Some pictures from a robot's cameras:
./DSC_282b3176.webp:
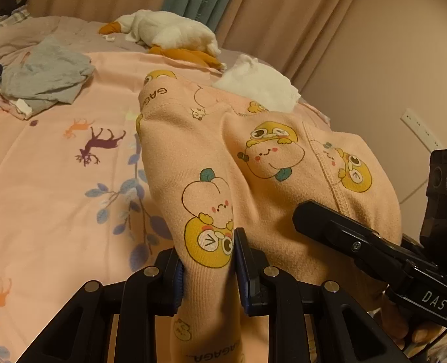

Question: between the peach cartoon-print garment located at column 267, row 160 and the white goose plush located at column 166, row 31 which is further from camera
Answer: the white goose plush

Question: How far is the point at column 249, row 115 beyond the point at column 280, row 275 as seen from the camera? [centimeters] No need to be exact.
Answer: around 8 centimeters

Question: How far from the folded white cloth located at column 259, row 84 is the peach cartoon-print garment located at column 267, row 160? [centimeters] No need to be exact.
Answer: around 54 centimeters

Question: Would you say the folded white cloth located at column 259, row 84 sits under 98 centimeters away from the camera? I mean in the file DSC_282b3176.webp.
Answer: yes

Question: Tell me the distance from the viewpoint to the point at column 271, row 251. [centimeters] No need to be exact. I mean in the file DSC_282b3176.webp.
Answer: around 11 centimeters

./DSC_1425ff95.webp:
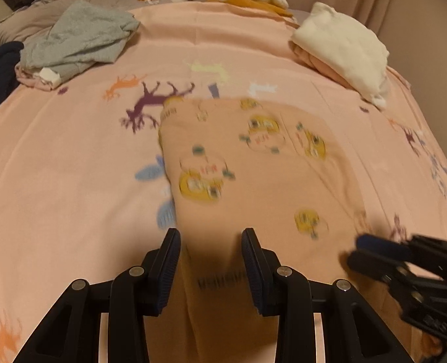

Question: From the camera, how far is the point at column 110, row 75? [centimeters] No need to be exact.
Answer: around 30 centimeters

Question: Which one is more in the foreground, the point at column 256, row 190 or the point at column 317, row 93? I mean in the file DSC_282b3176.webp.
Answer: the point at column 256, row 190

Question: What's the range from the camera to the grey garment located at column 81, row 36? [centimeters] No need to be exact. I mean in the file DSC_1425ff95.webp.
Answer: around 29 centimeters

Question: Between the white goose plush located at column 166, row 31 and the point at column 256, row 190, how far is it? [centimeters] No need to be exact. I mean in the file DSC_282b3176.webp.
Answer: around 77 centimeters

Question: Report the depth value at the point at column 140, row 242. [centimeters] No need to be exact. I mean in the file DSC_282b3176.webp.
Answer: around 24 centimeters

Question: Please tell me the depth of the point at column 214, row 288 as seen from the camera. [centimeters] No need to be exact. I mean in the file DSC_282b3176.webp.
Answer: around 8 centimeters

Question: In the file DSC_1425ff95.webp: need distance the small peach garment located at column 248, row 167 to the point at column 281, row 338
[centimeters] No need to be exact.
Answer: around 13 centimeters

